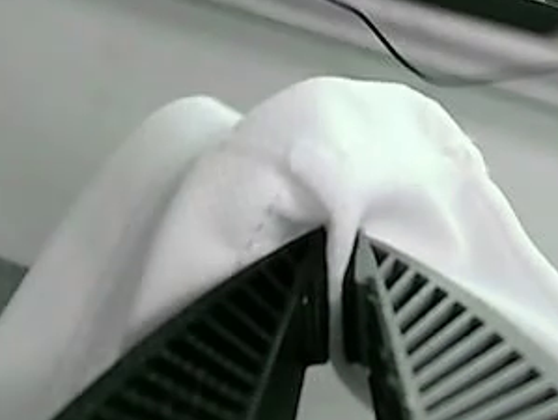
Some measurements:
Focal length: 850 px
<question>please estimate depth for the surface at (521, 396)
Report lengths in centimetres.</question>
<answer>It's about 9.3 cm away.</answer>
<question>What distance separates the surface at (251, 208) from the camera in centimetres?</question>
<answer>Estimated at 14.3 cm.</answer>
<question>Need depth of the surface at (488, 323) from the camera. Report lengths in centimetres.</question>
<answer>That's 10.7 cm.</answer>
